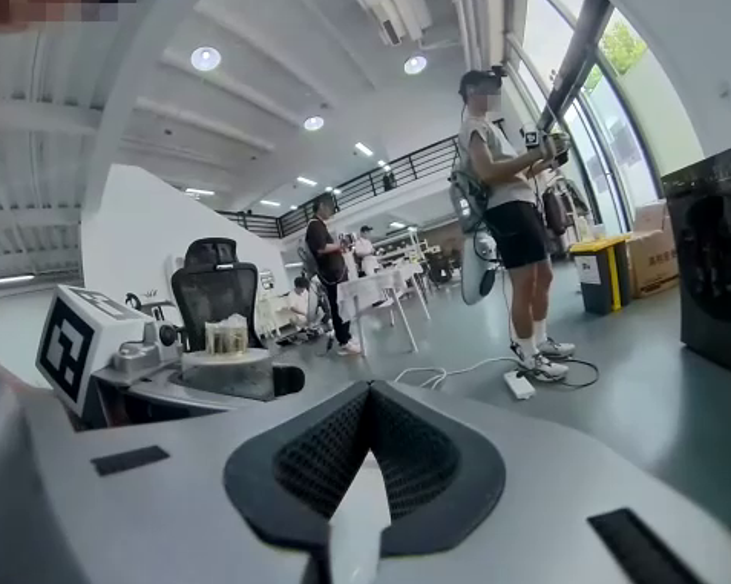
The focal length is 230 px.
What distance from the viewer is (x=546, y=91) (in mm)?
2367

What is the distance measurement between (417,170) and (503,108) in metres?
2.69

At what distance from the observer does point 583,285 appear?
56.19 inches

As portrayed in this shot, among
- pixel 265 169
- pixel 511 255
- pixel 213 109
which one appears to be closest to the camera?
pixel 511 255

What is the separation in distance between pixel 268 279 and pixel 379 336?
11.726 feet

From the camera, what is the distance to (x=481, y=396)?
111.3 centimetres

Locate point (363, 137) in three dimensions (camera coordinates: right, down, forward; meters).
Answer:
(-0.061, -4.424, 5.780)

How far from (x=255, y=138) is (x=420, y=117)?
497.9 cm

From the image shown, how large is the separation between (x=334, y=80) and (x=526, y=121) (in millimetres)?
4746

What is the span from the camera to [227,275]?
3.817 feet

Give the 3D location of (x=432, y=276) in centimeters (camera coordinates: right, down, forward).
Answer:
(175.6, -38.4, 587.6)

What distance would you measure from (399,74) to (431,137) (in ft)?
6.44

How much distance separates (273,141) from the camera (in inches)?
249.06

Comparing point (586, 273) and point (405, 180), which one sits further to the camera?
point (405, 180)

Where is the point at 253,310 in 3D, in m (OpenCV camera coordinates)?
(-0.686, 0.121, 1.353)

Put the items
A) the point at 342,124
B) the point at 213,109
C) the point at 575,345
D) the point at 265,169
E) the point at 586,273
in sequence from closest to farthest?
the point at 575,345 → the point at 586,273 → the point at 213,109 → the point at 342,124 → the point at 265,169

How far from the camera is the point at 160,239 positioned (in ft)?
9.91

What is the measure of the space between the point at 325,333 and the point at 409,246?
385.3cm

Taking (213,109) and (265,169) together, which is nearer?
(213,109)

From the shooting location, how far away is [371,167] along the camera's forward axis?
20.135 feet

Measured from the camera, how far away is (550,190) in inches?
115.25

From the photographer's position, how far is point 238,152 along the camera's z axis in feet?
20.05

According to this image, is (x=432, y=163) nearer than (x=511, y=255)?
No
